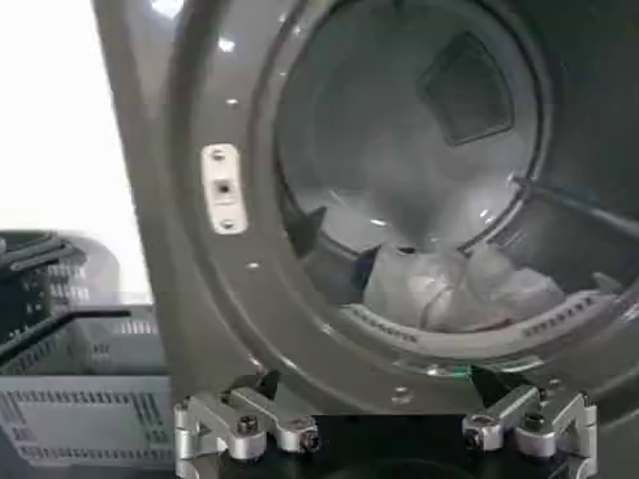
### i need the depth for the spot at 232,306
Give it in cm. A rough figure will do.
6

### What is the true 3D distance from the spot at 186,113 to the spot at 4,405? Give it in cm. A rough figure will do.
10

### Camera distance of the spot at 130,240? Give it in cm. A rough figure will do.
17

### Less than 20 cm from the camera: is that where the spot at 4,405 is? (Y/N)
Y

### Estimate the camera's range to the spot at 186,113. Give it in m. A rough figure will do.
0.05

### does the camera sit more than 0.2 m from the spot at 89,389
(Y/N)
N

